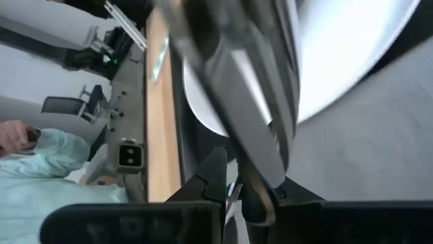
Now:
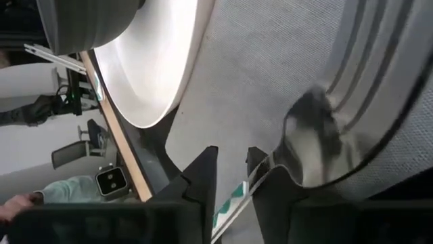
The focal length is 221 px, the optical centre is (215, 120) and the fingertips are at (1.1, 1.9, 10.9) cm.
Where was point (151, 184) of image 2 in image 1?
[184, 177]
